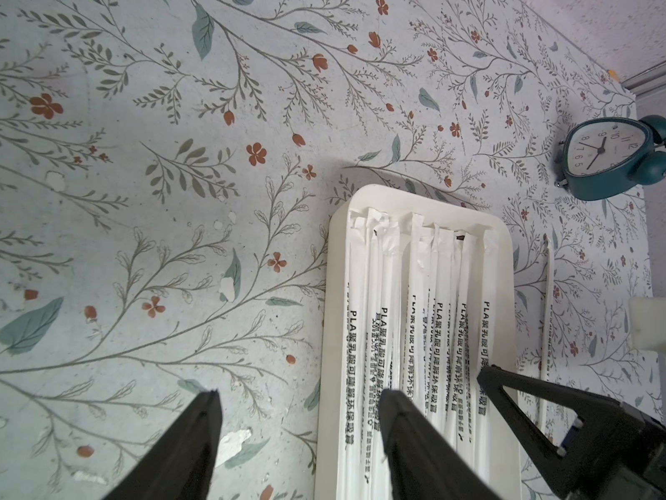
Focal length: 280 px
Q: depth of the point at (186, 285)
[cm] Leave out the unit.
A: 17.6
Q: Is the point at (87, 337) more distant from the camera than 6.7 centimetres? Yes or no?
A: yes
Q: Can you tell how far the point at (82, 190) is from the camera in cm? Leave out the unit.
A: 15.3
